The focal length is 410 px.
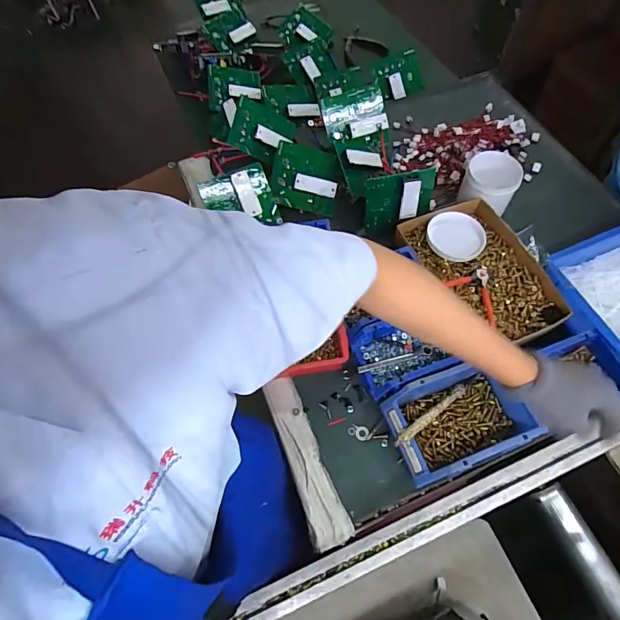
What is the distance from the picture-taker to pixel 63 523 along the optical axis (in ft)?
0.679

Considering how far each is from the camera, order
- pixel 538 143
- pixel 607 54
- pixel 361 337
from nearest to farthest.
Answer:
pixel 361 337, pixel 538 143, pixel 607 54

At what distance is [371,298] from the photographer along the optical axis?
1.281 ft

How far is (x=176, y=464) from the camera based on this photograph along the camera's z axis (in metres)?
0.262

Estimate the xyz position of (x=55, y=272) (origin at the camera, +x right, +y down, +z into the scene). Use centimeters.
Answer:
(-10.8, -1.6, 17.8)

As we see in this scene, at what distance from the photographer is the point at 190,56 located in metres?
1.120

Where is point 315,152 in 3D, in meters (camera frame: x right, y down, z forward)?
(0.011, -0.303, 0.784)

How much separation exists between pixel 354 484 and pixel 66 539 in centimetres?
43.7

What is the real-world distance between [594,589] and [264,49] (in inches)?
50.22

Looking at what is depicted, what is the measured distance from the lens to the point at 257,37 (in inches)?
45.97

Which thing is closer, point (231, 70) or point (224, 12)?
point (231, 70)

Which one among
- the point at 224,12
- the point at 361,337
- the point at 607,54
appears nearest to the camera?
the point at 361,337

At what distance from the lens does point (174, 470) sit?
263 millimetres

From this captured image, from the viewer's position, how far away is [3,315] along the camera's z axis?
0.169 meters

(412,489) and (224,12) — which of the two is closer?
(412,489)

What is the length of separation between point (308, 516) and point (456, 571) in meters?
0.207

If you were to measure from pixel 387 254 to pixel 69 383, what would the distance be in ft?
0.941

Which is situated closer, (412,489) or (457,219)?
(412,489)

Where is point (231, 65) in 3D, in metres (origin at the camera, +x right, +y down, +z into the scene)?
(-0.201, -0.630, 1.046)

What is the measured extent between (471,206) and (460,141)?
199mm

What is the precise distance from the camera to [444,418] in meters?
0.602

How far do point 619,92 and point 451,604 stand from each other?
1754 millimetres

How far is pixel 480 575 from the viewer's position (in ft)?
1.769
